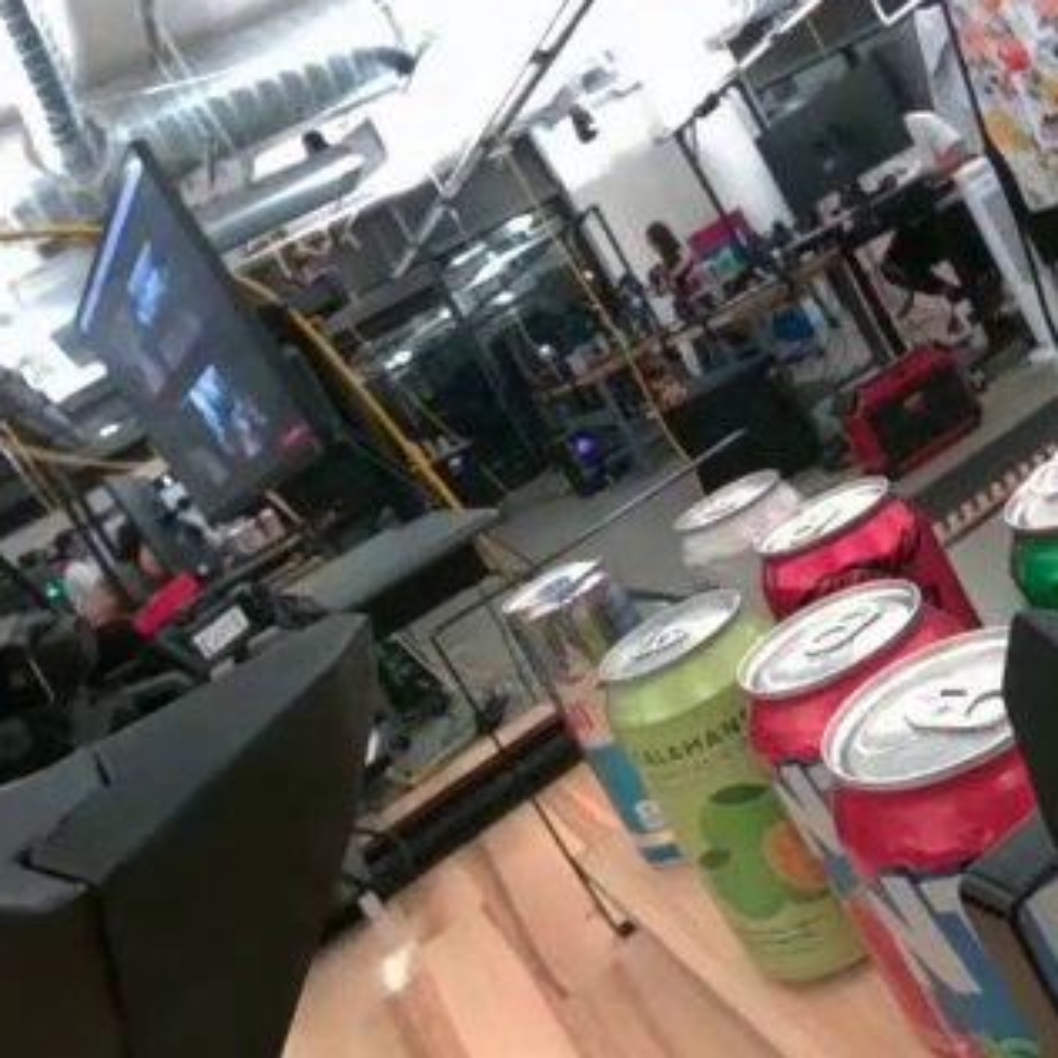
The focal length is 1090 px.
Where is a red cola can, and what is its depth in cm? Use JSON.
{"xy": [925, 765], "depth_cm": 21.6}
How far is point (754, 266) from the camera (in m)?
4.891
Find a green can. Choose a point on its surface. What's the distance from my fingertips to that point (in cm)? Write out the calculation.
Where the fingertips would meet: pixel (707, 650), depth ≈ 10.9 cm
Green can: pixel (671, 694), depth ≈ 34.5 cm
Forward = object depth − fingertip depth = 34.5 − 10.9 = 23.6 cm
Right of the fingertips ≈ 1.1 cm
Down from the fingertips ≈ 5.4 cm
Straight-line distance = √(forward² + right² + down²) = √(23.6² + 1.1² + 5.4²) = 24.2 cm
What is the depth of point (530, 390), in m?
5.136
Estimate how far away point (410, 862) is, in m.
0.747
